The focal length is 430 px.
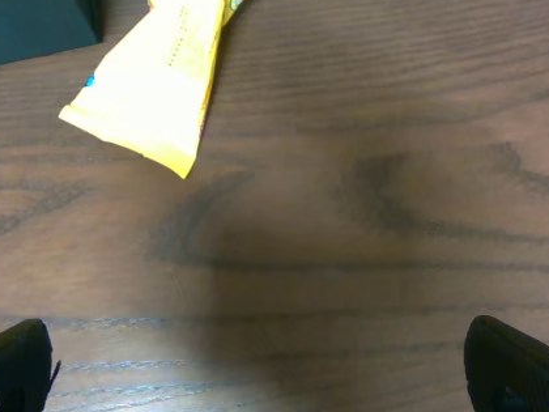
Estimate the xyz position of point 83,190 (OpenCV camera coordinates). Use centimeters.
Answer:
(-9.5, -0.8, 20.5)

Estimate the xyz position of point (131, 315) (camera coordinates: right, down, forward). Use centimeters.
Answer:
(-6.5, 5.0, 18.9)

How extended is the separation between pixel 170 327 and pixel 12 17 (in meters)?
0.17

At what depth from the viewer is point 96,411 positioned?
177mm

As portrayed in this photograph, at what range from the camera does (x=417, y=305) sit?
0.649 feet

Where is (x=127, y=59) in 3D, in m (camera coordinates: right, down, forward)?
(-0.071, -0.070, 0.198)

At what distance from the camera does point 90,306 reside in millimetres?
189

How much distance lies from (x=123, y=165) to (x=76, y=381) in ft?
0.33

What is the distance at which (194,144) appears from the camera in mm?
209

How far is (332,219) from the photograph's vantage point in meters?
0.21

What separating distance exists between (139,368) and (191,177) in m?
0.09

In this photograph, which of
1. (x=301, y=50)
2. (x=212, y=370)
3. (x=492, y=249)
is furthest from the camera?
(x=301, y=50)

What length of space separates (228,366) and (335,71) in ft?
0.52

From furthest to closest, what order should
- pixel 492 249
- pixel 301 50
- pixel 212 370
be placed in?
pixel 301 50 → pixel 492 249 → pixel 212 370

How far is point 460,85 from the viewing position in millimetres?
232

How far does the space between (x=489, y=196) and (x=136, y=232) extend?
0.17 m

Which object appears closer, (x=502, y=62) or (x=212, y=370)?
(x=212, y=370)

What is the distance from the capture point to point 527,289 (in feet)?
0.66

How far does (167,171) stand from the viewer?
0.21 metres

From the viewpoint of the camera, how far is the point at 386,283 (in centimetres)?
20.0

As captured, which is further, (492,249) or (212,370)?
(492,249)

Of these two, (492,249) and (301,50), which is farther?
(301,50)
